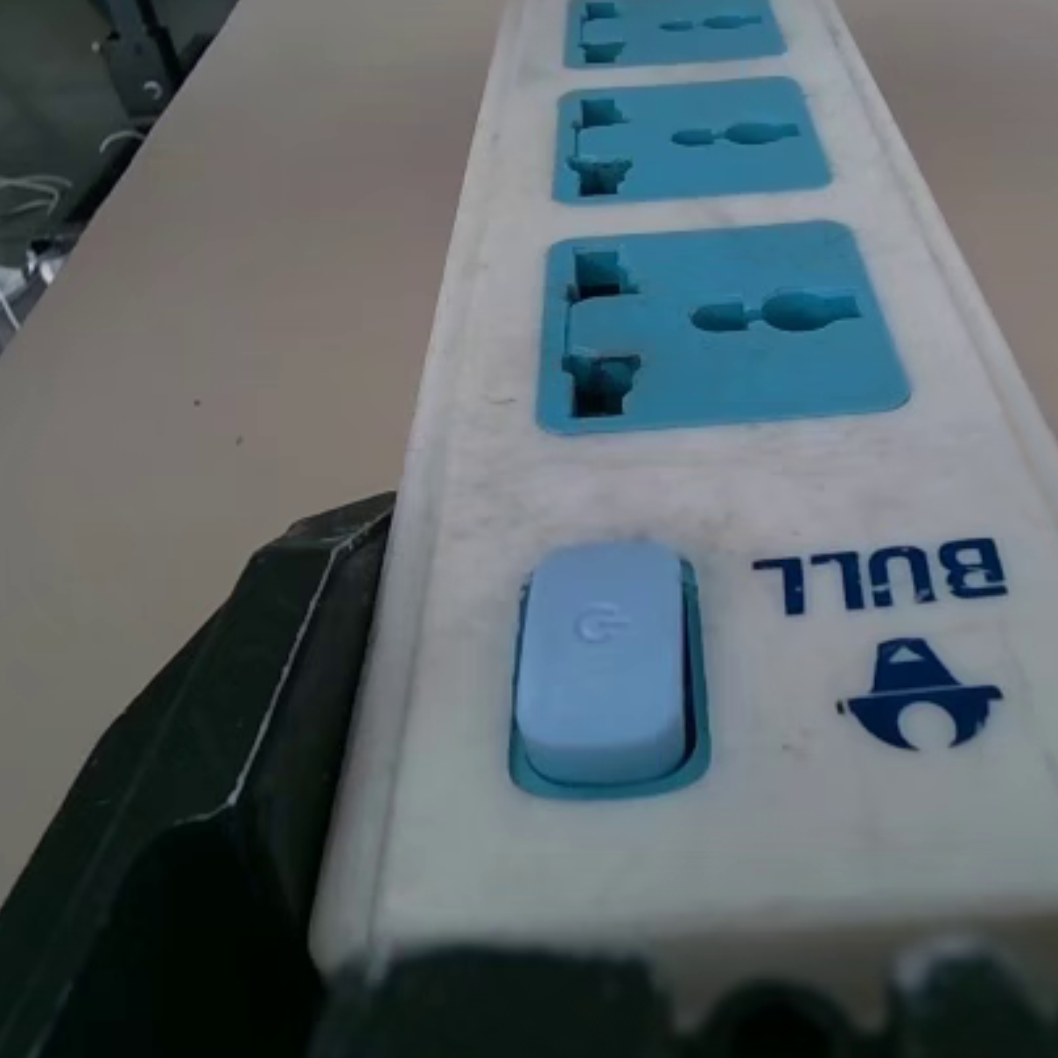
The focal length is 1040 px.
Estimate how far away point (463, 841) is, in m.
0.06
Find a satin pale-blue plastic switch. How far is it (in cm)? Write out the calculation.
Location: (599, 670)
Edge pixels: (601, 544), (601, 783)
Size in pixels = 783 - 544 = 239 px
Actual size ~ 1.6 cm
Distance from the camera = focal length * actual size / size in pixels = 1040 * 1.6 / 239 = 7.0 cm
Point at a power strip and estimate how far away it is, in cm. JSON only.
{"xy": [765, 676], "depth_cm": 6.8}
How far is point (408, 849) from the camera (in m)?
0.06
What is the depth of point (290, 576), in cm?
7.5
